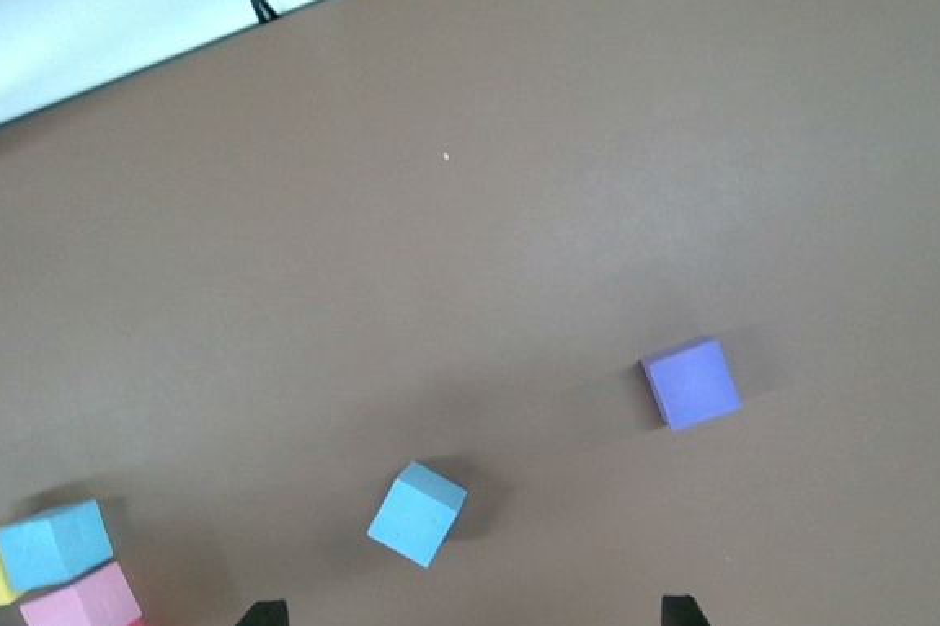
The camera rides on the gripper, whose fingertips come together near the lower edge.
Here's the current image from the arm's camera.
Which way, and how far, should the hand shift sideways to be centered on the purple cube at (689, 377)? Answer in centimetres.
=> 15.3 centimetres to the right
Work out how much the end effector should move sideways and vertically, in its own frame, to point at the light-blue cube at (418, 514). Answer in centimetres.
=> 7.2 centimetres to the left; 10.1 centimetres down
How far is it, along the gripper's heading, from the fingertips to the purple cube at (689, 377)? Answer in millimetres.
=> 350 millimetres
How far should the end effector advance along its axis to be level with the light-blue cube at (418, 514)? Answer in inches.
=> 14.7 inches
